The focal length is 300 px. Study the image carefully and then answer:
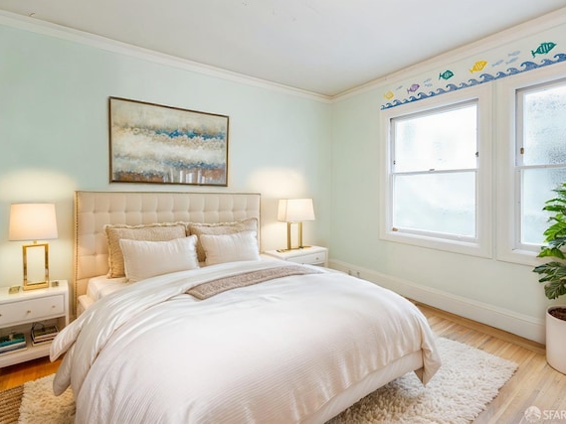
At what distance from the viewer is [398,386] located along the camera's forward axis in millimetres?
2022

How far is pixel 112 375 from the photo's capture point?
1249mm

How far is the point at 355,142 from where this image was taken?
13.7 feet

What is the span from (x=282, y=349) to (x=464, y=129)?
9.82 ft

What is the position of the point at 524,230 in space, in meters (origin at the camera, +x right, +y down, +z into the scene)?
(2.14, 0.17, 2.76)

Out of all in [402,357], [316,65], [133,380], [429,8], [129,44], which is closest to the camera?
[133,380]

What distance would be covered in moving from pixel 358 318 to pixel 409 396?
0.72 metres

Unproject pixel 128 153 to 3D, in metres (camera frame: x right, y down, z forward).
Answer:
(-1.49, -0.57, 2.88)

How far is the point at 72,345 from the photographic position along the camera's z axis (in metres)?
1.67

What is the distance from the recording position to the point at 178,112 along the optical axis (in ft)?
10.3

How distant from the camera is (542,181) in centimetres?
264

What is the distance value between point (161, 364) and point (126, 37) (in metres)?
2.81

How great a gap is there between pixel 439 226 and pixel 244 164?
7.66ft

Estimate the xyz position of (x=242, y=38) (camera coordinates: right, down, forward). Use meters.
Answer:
(-0.37, -1.58, 2.75)

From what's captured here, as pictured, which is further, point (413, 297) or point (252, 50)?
point (413, 297)

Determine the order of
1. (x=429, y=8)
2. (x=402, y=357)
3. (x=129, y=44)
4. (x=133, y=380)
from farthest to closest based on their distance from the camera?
(x=129, y=44) > (x=429, y=8) > (x=402, y=357) > (x=133, y=380)

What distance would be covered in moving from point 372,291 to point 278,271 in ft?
2.35

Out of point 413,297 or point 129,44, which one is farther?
point 413,297

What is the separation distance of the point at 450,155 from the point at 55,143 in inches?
150

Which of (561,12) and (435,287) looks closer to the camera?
(561,12)

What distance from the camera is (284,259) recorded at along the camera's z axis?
139 inches

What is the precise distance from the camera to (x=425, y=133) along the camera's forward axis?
140 inches

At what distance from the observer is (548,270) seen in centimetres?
232
